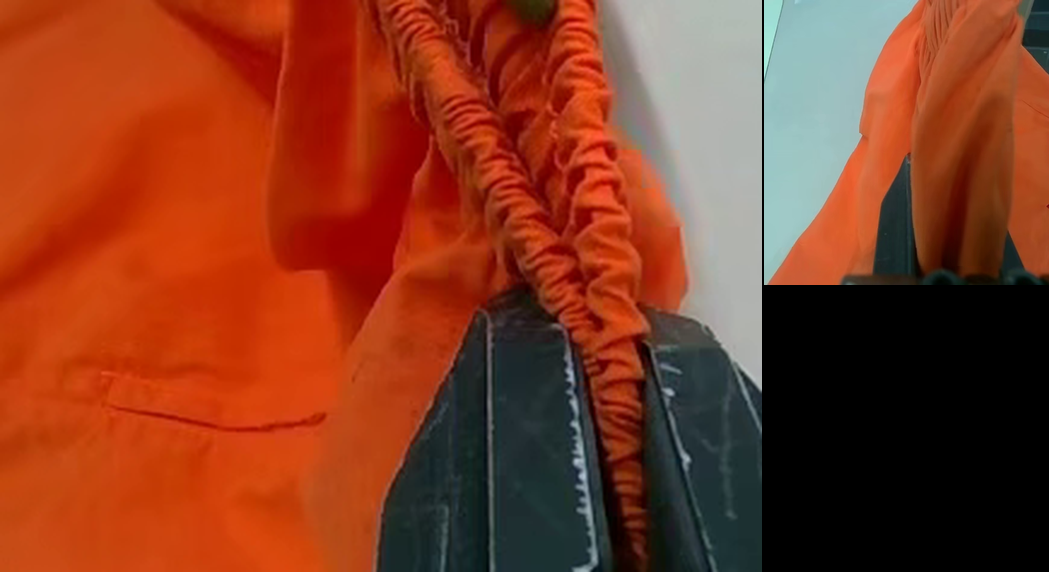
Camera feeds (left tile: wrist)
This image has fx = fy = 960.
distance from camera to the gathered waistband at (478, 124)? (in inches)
3.5in
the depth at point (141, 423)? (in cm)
21.8cm
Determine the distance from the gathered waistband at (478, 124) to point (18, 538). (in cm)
17.2cm
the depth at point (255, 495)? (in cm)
20.3cm
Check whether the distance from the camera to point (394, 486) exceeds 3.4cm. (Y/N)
Y
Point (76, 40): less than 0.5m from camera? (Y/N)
Y
